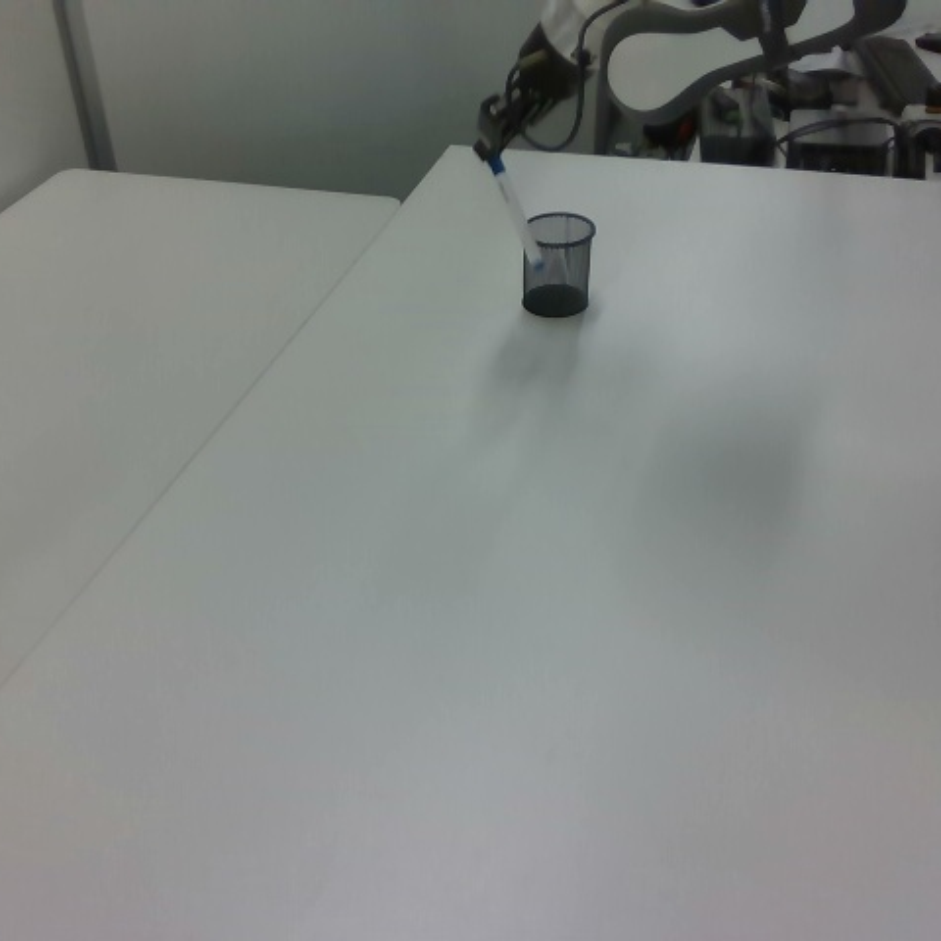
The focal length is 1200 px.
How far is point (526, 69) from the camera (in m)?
1.20
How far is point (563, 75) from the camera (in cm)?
118.5
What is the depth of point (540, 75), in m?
1.19
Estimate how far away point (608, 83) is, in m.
1.05
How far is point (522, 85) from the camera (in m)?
1.21
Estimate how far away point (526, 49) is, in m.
1.20
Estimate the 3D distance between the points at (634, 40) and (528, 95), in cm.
21.3
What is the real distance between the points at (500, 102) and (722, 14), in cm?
29.5
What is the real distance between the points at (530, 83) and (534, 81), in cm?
0.5
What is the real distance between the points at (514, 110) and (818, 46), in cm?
36.0
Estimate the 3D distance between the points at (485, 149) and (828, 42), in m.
0.43
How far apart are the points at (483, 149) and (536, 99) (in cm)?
9.2
